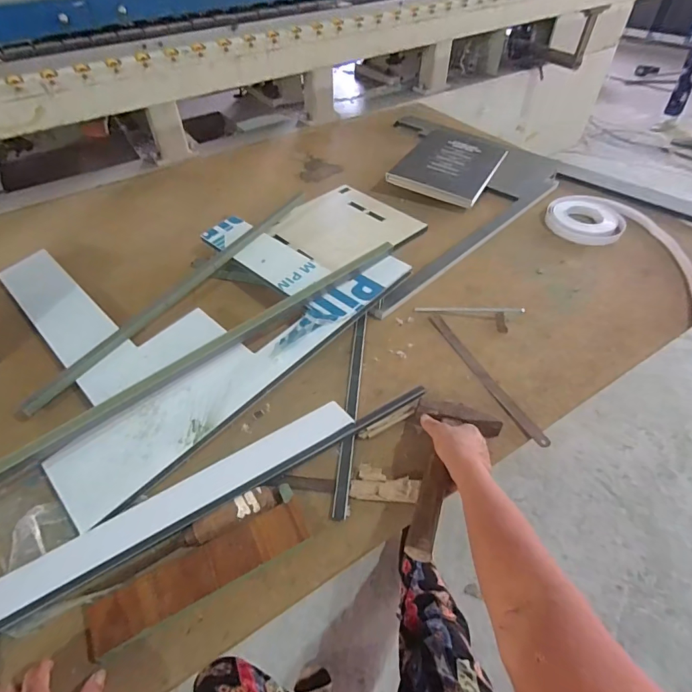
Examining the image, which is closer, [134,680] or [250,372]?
[134,680]

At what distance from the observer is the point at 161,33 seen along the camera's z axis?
1097 mm

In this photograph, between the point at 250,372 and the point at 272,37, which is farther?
the point at 272,37

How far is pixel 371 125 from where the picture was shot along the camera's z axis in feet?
4.72

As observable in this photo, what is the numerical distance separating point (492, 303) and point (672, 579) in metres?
0.88

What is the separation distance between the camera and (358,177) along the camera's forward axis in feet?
3.91

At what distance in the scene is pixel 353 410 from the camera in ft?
2.16

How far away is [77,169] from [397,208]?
3.428 feet

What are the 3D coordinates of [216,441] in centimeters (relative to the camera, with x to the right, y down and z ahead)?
(-20.0, 14.7, 62.2)

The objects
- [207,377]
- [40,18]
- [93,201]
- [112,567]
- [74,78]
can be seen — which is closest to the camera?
[112,567]

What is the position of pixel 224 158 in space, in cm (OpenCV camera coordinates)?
(-38.1, -58.3, 129.4)

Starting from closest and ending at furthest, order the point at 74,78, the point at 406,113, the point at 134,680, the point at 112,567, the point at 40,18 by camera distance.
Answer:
the point at 134,680
the point at 112,567
the point at 74,78
the point at 40,18
the point at 406,113

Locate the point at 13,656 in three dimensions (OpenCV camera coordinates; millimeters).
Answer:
(-377, 353, 444)

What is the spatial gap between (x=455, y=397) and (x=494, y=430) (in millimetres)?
83

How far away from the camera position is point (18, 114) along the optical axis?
2.721ft

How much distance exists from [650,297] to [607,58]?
6.568ft

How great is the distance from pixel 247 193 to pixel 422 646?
1.11 m

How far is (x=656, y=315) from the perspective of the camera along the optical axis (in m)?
0.80

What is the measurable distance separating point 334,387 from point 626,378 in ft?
3.66

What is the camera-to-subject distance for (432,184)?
1.09 metres

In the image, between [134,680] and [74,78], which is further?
[74,78]

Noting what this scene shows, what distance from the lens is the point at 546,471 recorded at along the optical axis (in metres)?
1.20

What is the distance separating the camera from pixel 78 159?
1.31 m
